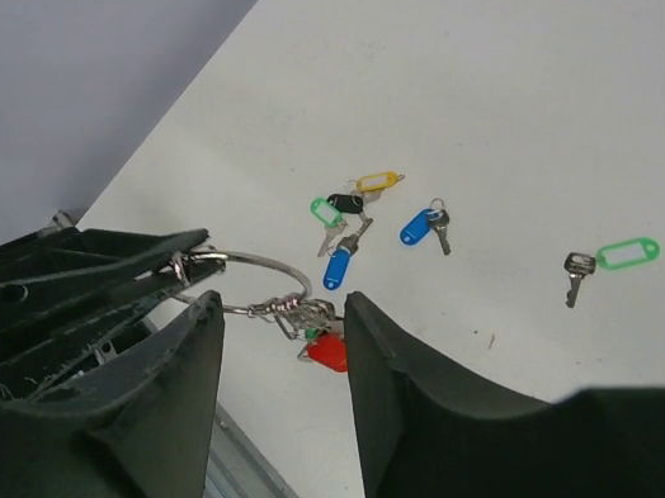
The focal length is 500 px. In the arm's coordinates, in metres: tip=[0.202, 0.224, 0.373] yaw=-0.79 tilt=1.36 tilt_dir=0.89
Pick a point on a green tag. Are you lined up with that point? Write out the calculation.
Green tag: at (632, 252)
Going straight down, the gripper lands at: (465, 417)
Offset right in the picture ≈ 0.162 m
Offset up in the picture ≈ 0.129 m
Picture right, in the arm's axes = (cos(yaw), sin(yaw)) = (cos(-0.79), sin(-0.79)) = (0.704, -0.710)
Picture up, in the arm's axes = (-sin(yaw), cos(yaw)) = (0.710, 0.704)
Move = offset right · picture right + offset up · picture up = 0.162 · (0.704, -0.710) + 0.129 · (0.710, 0.704) = (0.206, -0.024) m
Goal = tip + move = (0.202, 0.224) + (0.206, -0.024) = (0.408, 0.200) m
Length of the move = √(0.206² + (-0.024)²) = 0.207 m
Lined up (within 0.02 m)? 0.207 ≥ 0.02, so no
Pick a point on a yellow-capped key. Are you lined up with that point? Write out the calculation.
Yellow-capped key: at (383, 180)
Going straight down, the gripper lands at: (465, 417)
Offset right in the picture ≈ -0.052 m
Offset up in the picture ≈ 0.263 m
Picture right, in the arm's axes = (cos(yaw), sin(yaw)) = (cos(-0.79), sin(-0.79)) = (0.704, -0.710)
Picture up, in the arm's axes = (-sin(yaw), cos(yaw)) = (0.710, 0.704)
Move = offset right · picture right + offset up · picture up = -0.052 · (0.704, -0.710) + 0.263 · (0.710, 0.704) = (0.150, 0.222) m
Goal = tip + move = (0.202, 0.224) + (0.150, 0.222) = (0.352, 0.446) m
Length of the move = √(0.150² + 0.222²) = 0.268 m
Lined up (within 0.02 m)? 0.268 ≥ 0.02, so no
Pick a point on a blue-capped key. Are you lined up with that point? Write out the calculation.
Blue-capped key: at (418, 227)
Going straight down, the gripper lands at: (465, 417)
Offset right in the picture ≈ -0.020 m
Offset up in the picture ≈ 0.194 m
Picture right, in the arm's axes = (cos(yaw), sin(yaw)) = (cos(-0.79), sin(-0.79)) = (0.704, -0.710)
Picture up, in the arm's axes = (-sin(yaw), cos(yaw)) = (0.710, 0.704)
Move = offset right · picture right + offset up · picture up = -0.020 · (0.704, -0.710) + 0.194 · (0.710, 0.704) = (0.124, 0.151) m
Goal = tip + move = (0.202, 0.224) + (0.124, 0.151) = (0.326, 0.375) m
Length of the move = √(0.124² + 0.151²) = 0.195 m
Lined up (within 0.02 m)? 0.195 ≥ 0.02, so no
